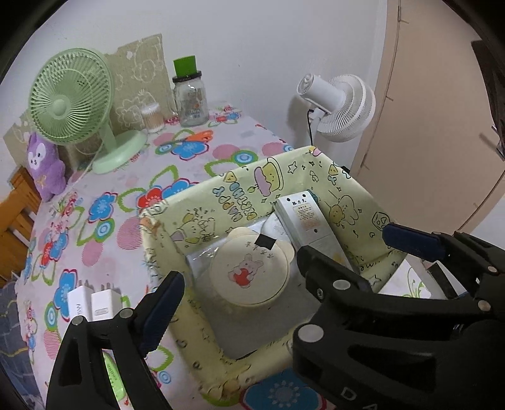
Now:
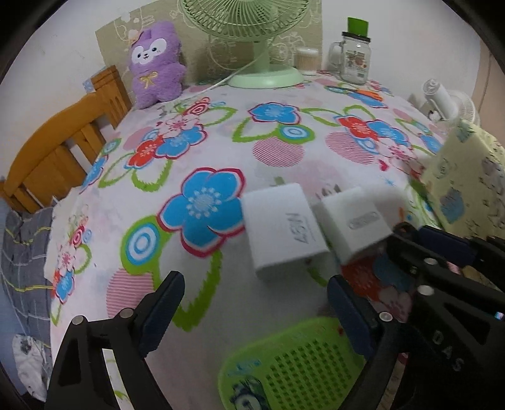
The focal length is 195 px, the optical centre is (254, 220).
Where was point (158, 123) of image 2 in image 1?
[51, 224]
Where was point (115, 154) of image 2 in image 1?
[35, 253]
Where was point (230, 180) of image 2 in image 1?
[73, 278]
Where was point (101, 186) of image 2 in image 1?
[32, 280]
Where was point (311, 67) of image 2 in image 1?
[156, 123]
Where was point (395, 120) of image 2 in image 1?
[204, 168]
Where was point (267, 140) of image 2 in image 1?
[89, 243]
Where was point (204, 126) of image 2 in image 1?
[68, 229]
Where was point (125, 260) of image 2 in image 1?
[47, 325]
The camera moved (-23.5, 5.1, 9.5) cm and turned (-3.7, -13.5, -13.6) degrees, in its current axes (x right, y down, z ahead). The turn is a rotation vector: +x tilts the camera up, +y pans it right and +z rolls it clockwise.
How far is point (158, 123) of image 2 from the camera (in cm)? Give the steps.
Same point in image 1: (51, 224)
Lens distortion: too large to triangulate
Estimated depth ≈ 27.7 cm
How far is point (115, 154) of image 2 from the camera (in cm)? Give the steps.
Same point in image 1: (35, 253)
Lens distortion: too large to triangulate
Estimated depth ≈ 24.4 cm
